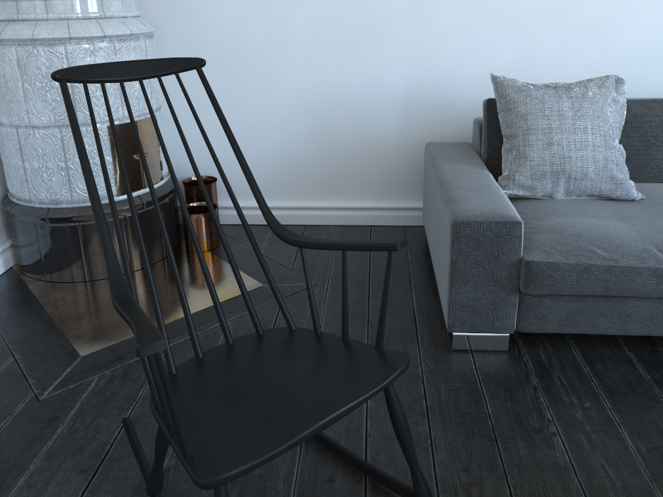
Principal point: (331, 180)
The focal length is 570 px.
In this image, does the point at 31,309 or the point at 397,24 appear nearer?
the point at 31,309

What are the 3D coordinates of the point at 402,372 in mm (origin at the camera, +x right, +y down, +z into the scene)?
(150, 405, 1204)

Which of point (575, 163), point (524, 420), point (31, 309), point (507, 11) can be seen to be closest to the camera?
point (524, 420)

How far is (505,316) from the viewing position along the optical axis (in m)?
1.85

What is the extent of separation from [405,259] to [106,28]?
160 cm

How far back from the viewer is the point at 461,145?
8.58 ft

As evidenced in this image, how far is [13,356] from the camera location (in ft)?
6.45

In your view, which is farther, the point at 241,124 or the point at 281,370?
the point at 241,124

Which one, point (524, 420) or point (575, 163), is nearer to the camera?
point (524, 420)

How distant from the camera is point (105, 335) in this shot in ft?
6.75

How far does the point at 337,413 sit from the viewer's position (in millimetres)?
1072

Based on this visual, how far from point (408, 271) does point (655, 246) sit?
3.24 feet

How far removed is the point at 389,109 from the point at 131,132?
4.00ft

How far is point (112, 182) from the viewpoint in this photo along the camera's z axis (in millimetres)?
2422

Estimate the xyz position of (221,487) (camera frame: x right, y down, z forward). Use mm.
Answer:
(-190, 531, 985)

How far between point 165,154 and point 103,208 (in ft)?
3.66

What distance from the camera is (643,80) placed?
2.71 m

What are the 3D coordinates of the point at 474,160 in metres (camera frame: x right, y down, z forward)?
(0.60, -0.08, 2.38)

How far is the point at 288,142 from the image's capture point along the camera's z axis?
2928mm

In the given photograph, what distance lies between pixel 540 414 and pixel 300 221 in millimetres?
1664

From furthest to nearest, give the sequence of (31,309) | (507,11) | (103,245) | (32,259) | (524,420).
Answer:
(507,11), (32,259), (31,309), (524,420), (103,245)

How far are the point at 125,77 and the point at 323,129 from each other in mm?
1536

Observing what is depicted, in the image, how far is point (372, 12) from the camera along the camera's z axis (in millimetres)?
2706
